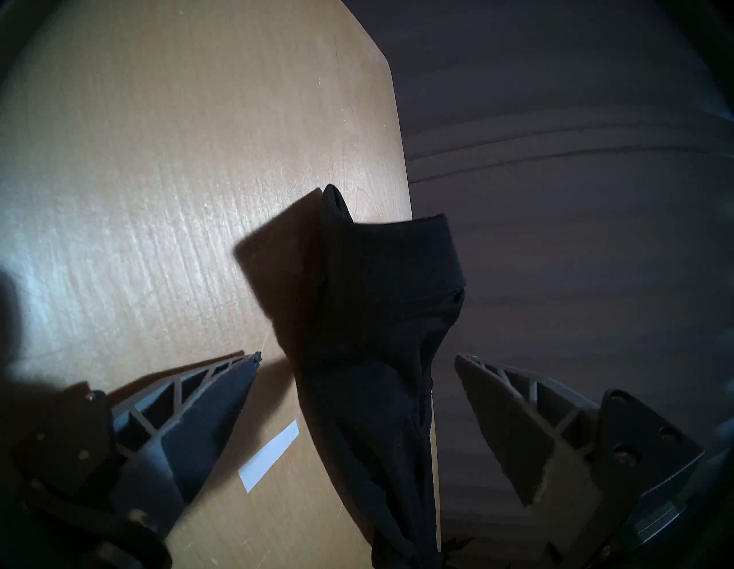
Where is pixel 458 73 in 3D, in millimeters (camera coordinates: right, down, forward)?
(307, -668, 802)

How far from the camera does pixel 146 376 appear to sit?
85mm

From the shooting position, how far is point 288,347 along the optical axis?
0.154 m

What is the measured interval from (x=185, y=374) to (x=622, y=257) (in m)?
1.079

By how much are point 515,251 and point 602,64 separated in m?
0.661

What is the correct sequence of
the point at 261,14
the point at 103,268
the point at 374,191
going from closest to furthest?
the point at 103,268 < the point at 261,14 < the point at 374,191

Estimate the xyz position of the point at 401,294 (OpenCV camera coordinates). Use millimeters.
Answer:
(19, 6, 136)

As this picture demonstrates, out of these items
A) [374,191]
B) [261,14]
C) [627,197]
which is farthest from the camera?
[627,197]

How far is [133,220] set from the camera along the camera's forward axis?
0.085 metres

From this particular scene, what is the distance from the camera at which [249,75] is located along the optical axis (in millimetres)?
135

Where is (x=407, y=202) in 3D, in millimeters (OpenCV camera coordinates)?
(68, -122, 416)

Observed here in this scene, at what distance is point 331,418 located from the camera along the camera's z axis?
6.69 inches

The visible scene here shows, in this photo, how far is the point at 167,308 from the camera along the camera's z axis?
9.5 cm

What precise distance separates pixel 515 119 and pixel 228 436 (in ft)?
3.340

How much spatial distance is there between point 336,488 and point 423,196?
90.2 cm

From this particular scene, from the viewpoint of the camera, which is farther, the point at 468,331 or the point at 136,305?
the point at 468,331

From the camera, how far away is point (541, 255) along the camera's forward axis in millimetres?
838

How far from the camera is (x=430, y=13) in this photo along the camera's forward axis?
2.535ft

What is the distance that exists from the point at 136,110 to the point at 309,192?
110 millimetres

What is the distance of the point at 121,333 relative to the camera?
0.079m

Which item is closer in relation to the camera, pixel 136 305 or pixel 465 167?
pixel 136 305

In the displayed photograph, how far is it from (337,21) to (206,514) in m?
0.381

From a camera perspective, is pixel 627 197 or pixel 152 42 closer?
pixel 152 42
